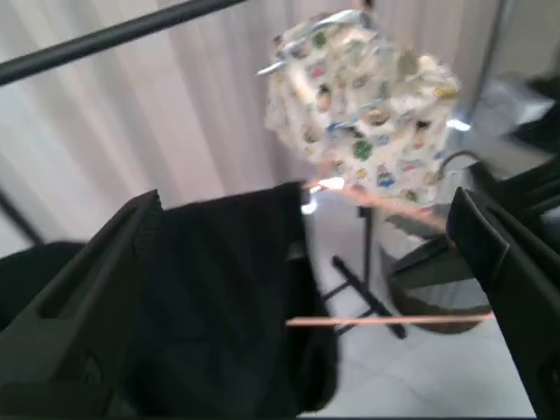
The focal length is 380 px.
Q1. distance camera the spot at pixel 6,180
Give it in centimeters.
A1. 103.6 centimeters.

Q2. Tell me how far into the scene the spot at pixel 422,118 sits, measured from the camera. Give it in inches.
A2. 28.4 inches.

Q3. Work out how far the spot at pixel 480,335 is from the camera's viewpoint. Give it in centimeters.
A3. 128.0 centimeters.

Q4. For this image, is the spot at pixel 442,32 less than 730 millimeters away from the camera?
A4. No.

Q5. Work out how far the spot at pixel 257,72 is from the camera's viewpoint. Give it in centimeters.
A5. 126.8 centimeters.

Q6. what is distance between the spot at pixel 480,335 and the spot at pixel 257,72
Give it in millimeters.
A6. 1158 millimeters.

